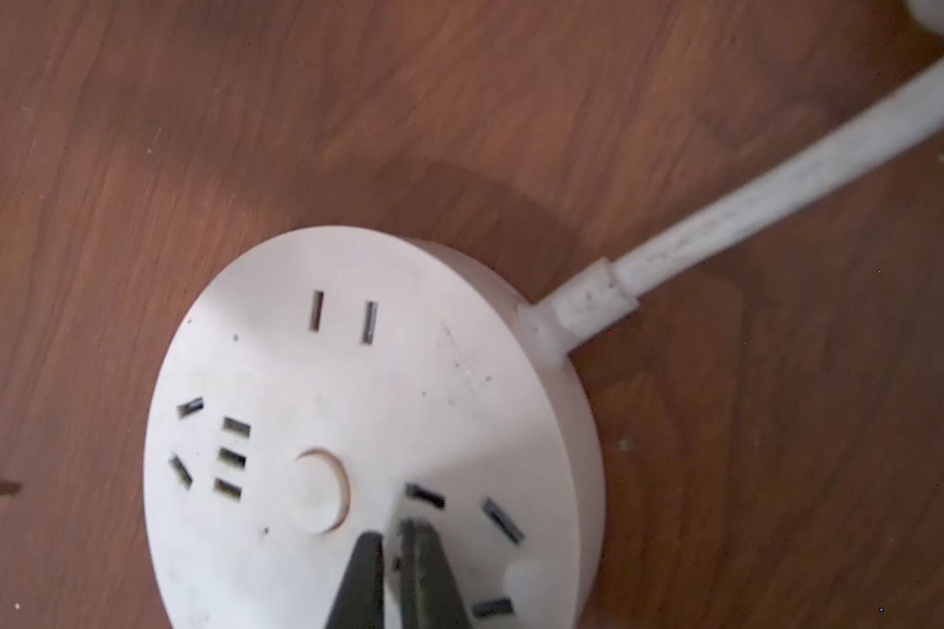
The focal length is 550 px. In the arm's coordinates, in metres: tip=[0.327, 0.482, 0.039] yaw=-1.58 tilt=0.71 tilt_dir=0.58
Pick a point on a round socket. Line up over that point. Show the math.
Round socket: pixel (324, 381)
Going straight down, the gripper lands at: (408, 566)
Gap right in the image ≈ -0.017 m
Gap up in the image ≈ 0.028 m
Image right, in the arm's axes = (cos(yaw), sin(yaw)) = (cos(-1.58), sin(-1.58)) = (-0.009, -1.000)
Image up, in the arm's axes = (-sin(yaw), cos(yaw)) = (1.000, -0.009)
Move = gap right · image right + gap up · image up = -0.017 · (-0.009, -1.000) + 0.028 · (1.000, -0.009) = (0.028, 0.017) m
Goal = tip + move = (0.327, 0.482) + (0.028, 0.017) = (0.355, 0.499) m
Length of the move = √(0.028² + 0.017²) = 0.033 m
Lined up before the move (within 0.02 m)? 0.033 ≥ 0.02, so no
